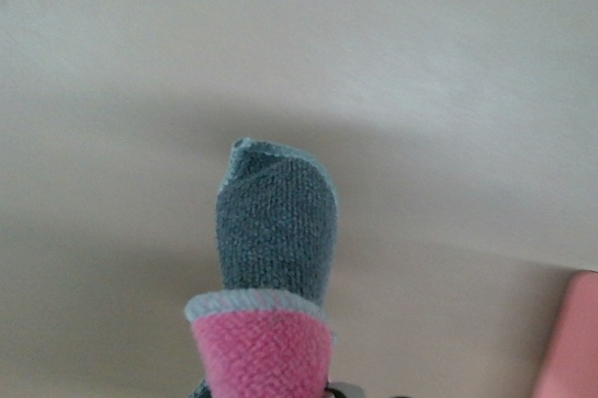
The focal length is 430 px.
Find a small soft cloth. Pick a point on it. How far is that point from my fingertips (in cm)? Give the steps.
Where the fingertips would meet: at (297, 362), depth ≈ 16.4 cm
Small soft cloth: at (262, 334), depth ≈ 10.6 cm
Forward = object depth - fingertip depth = 10.6 - 16.4 = -5.8 cm
Right of the fingertips ≈ -0.5 cm
Down from the fingertips ≈ -2.8 cm
Distance = √(forward² + right² + down²) = √((-5.8)² + (-0.5)² + (-2.8)²) = 6.5 cm
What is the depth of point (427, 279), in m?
0.329
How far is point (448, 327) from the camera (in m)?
0.336
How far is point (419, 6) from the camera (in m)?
0.289
